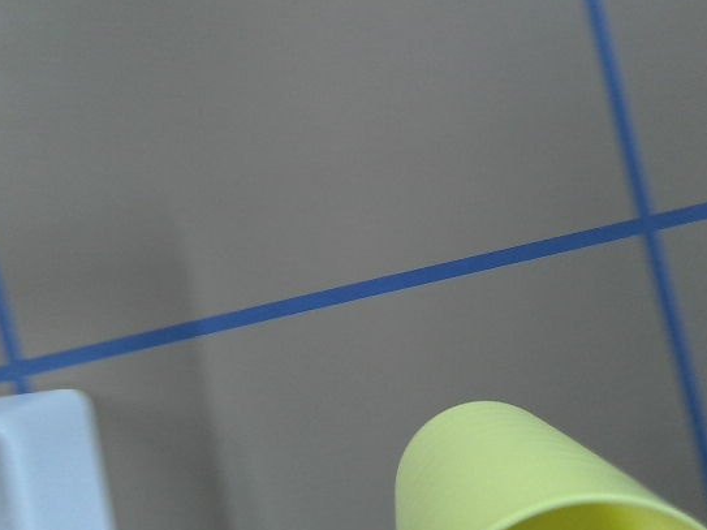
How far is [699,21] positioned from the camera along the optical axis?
0.37m

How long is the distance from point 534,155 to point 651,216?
8.2 cm

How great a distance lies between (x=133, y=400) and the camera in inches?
14.56

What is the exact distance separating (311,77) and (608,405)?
10.69 inches

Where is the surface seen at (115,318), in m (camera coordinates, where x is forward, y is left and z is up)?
(0.368, 0.144, -0.032)

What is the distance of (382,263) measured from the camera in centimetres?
36.9

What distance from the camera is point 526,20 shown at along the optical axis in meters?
0.36

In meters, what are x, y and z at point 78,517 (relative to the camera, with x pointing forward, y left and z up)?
(0.330, 0.149, -0.137)

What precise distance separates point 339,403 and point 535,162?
0.623ft

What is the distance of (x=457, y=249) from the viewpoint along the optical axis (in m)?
0.37

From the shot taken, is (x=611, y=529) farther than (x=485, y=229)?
No

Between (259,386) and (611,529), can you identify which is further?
(259,386)

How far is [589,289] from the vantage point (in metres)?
0.37

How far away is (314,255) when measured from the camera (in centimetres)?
36.8

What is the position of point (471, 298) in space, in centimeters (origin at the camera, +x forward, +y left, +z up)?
(37.0, -7.3, -2.1)

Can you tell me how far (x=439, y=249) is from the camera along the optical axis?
0.37 m

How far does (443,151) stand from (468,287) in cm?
8.4

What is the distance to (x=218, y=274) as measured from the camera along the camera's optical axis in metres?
0.37

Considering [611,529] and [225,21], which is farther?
[225,21]

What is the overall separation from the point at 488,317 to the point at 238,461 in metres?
0.18

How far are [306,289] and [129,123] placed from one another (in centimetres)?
14.5
